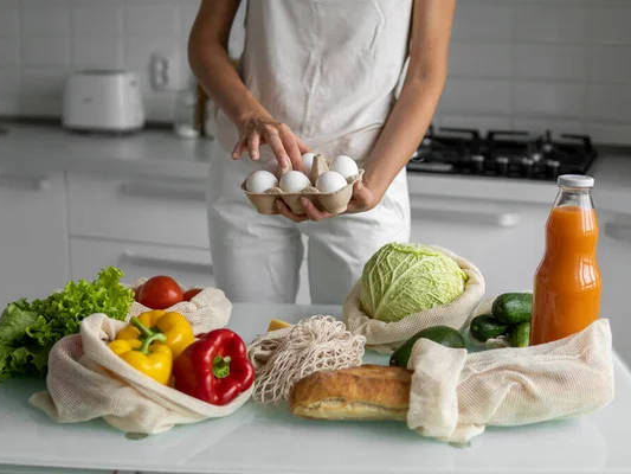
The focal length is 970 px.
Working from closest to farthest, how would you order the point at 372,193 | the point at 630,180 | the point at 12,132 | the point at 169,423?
the point at 169,423
the point at 372,193
the point at 630,180
the point at 12,132

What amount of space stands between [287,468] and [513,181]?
4.98ft

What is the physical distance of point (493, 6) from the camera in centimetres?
293

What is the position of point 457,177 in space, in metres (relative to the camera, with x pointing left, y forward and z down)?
(-0.37, 2.50, -0.15)

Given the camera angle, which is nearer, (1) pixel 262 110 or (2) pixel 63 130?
(1) pixel 262 110

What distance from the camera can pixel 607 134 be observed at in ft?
9.61

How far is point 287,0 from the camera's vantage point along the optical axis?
6.16 ft

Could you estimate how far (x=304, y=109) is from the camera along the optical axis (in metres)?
1.89

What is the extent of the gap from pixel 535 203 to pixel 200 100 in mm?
1173

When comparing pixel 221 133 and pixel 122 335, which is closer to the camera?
pixel 122 335

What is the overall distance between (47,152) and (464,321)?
1738mm

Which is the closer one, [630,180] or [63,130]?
[630,180]

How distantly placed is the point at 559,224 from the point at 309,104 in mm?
723

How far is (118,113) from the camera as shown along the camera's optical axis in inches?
122

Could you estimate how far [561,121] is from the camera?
9.70 ft

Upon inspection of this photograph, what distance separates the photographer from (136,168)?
2731mm

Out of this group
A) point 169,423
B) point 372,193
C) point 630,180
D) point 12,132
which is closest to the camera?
point 169,423

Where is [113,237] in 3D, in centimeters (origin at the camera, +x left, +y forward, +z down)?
(59, 284, 0)

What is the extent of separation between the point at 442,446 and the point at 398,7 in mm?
986

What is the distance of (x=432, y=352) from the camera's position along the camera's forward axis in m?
1.22

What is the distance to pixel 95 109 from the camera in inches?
123

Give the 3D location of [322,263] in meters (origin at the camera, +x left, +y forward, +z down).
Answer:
(-0.01, 1.93, 0.05)

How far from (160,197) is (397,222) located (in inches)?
40.4
